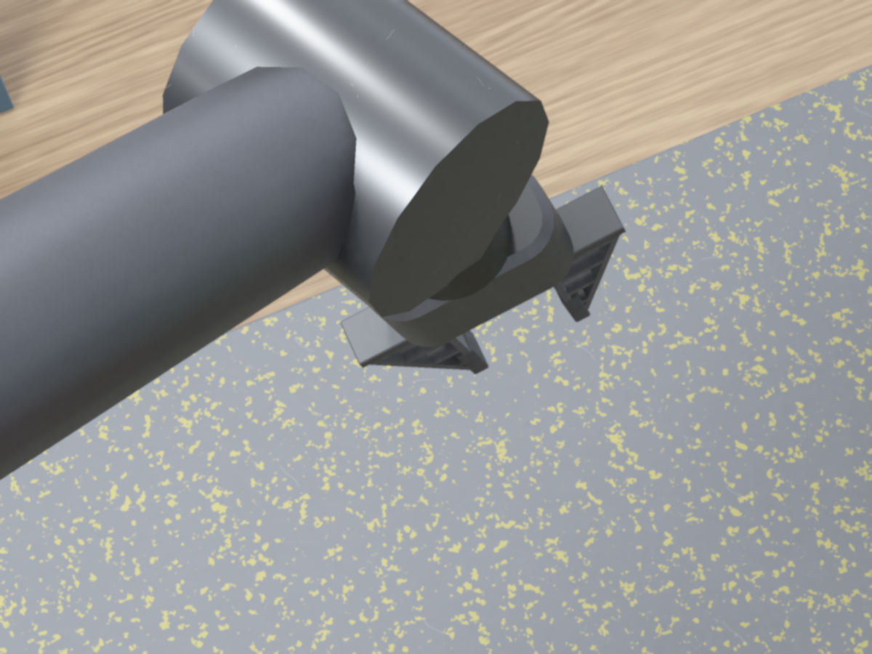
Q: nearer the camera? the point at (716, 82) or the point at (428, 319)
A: The point at (428, 319)
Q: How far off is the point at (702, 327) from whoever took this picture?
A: 1070 millimetres
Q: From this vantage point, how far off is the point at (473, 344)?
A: 743 millimetres
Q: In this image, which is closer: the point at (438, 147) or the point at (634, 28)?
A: The point at (438, 147)
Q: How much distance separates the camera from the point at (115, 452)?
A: 1051 millimetres
